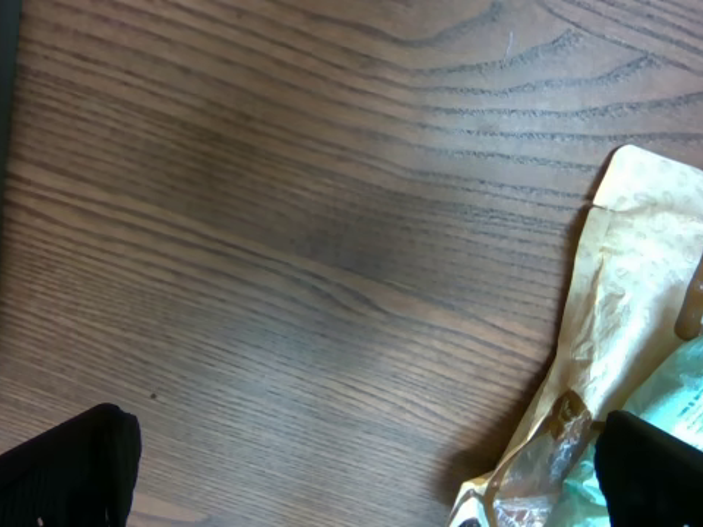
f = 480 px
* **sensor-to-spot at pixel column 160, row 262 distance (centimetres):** 22.0
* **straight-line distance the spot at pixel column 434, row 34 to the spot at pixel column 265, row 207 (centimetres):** 9.8
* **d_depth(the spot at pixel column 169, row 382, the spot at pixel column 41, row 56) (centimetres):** 4.2
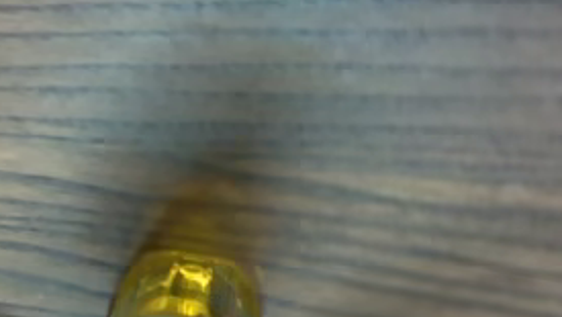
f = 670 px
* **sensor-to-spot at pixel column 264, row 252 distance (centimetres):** 19.8
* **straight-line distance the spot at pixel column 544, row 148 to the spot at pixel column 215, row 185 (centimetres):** 9.2
